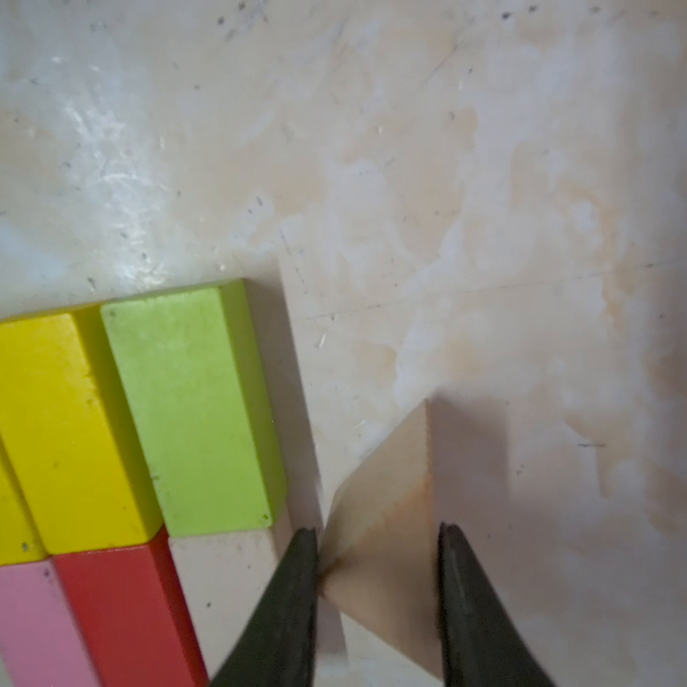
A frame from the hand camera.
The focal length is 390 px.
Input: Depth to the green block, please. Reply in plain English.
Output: 9.6cm, roughly.
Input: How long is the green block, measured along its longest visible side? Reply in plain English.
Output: Around 6.2cm, longest side.
